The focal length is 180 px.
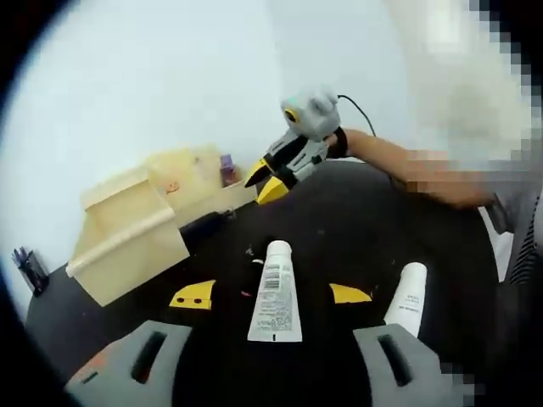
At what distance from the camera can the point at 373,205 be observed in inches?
11.48

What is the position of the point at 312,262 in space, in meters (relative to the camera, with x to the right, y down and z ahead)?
(0.044, 0.068, 0.199)

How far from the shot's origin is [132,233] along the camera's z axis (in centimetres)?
11.3

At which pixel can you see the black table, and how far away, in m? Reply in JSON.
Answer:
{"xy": [373, 212], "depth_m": 0.271}

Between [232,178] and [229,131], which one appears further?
[229,131]

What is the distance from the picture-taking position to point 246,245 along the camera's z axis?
0.251 metres

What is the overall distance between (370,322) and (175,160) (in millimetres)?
437

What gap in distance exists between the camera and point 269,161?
0.290 meters

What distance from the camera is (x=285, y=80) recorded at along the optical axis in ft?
2.041

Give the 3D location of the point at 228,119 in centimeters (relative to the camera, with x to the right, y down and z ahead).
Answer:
(-15.0, -27.8, 52.9)

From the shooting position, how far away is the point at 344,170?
0.511 m

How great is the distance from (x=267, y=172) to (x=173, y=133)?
13.00 inches

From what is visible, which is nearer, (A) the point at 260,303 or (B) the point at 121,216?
(A) the point at 260,303

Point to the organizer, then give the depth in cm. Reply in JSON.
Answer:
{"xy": [136, 229], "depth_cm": 11.6}

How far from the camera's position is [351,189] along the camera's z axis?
374 mm

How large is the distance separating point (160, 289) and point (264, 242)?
0.162m

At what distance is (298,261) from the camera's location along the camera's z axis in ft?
0.671

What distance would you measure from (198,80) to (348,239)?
0.571m

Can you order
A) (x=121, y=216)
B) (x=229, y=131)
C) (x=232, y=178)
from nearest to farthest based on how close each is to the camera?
(x=121, y=216) → (x=232, y=178) → (x=229, y=131)
